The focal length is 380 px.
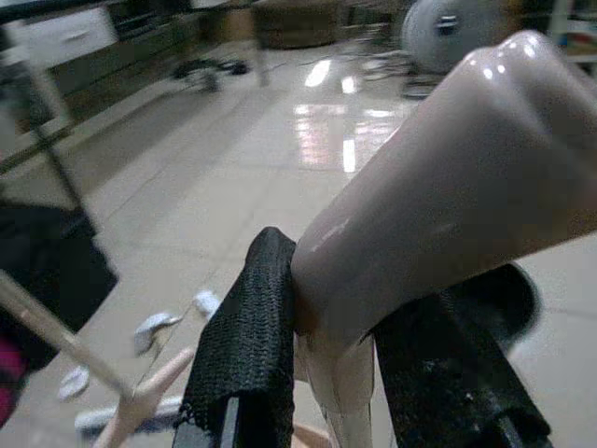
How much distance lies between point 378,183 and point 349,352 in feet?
0.130

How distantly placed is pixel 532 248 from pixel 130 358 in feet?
3.169

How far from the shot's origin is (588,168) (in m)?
0.067

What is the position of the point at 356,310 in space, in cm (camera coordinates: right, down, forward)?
(1.1, 1.6, 7.0)

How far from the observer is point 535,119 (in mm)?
66

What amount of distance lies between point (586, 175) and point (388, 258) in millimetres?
40

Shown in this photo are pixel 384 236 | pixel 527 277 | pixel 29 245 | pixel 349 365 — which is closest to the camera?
pixel 384 236

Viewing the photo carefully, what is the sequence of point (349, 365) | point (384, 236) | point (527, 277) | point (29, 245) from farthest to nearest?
point (29, 245) > point (527, 277) > point (349, 365) > point (384, 236)

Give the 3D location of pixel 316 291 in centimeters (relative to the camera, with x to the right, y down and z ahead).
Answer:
(0.3, 1.3, 7.2)

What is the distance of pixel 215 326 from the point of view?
67mm

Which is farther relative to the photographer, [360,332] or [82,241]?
[82,241]

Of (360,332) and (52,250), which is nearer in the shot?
(360,332)

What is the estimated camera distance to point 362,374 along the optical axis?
9.7 cm

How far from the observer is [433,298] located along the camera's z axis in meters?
0.067

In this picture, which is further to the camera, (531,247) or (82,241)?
(82,241)

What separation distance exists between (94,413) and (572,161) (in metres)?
0.960

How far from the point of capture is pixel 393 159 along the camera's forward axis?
62 millimetres

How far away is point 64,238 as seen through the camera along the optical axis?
3.006ft

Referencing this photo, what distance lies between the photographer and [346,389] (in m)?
0.102

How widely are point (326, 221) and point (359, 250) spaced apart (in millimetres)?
11

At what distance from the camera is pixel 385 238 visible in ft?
0.203

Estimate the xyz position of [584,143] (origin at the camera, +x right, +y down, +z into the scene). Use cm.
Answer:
(5.0, -1.4, 6.5)

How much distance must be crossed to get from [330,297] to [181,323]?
93.7cm
